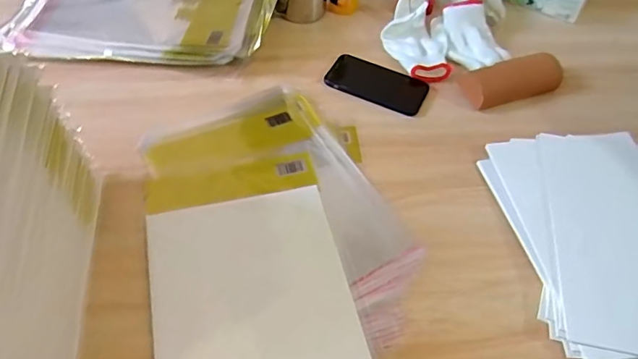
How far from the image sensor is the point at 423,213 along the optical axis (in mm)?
607

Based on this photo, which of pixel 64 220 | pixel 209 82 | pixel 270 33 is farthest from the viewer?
pixel 270 33

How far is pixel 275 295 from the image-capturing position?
513mm

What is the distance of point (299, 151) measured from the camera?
642mm

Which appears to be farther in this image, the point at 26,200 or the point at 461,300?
the point at 461,300

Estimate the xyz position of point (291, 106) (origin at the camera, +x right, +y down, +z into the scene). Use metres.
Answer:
(-0.039, -0.103, 0.684)

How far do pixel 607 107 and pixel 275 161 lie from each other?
1.663ft

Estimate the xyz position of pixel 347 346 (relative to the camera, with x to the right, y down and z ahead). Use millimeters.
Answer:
(29, 171, 496)

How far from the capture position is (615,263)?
55.0 cm

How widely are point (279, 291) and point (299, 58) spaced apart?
388 millimetres

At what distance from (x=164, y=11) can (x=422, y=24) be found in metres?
0.423

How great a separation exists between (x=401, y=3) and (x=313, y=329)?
1.847 ft

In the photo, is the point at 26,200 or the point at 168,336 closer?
the point at 26,200

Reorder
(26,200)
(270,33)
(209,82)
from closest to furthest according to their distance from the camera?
(26,200), (209,82), (270,33)

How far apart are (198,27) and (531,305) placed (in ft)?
1.967

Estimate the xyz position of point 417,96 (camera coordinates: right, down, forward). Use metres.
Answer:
(0.148, -0.124, 0.722)

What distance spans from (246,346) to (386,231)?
21.4 centimetres

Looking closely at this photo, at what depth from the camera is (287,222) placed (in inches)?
21.58

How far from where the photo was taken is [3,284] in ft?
1.160

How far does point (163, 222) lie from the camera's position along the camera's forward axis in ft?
1.777

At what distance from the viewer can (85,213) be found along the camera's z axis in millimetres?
530

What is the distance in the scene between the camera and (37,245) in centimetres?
41.3

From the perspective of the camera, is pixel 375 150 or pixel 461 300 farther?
pixel 375 150
